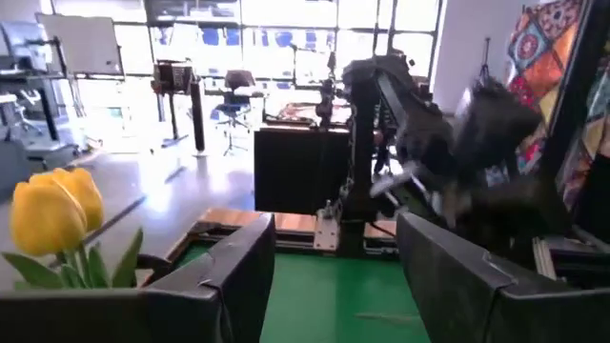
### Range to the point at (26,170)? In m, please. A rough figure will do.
Approximately 2.86 m.

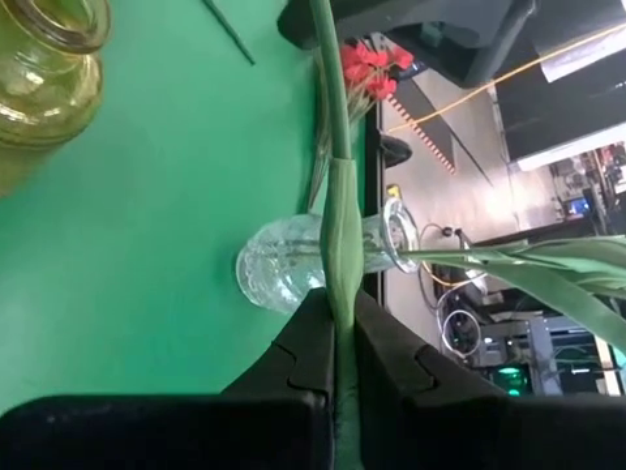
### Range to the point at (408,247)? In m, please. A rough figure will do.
Approximately 0.29 m.

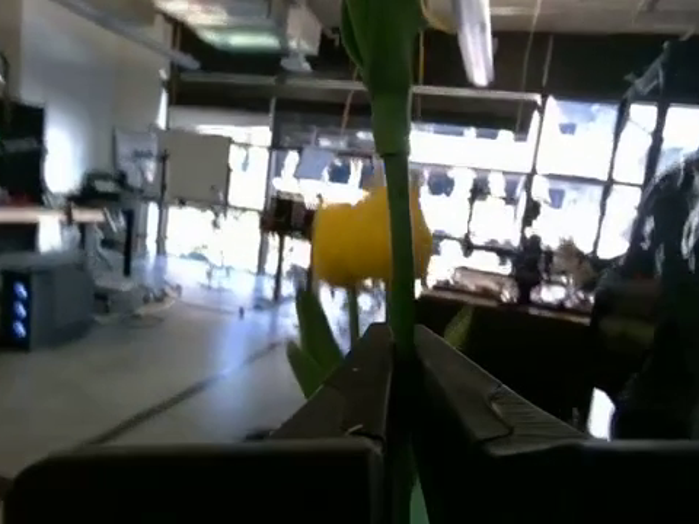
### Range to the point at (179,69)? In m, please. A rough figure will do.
Approximately 4.87 m.

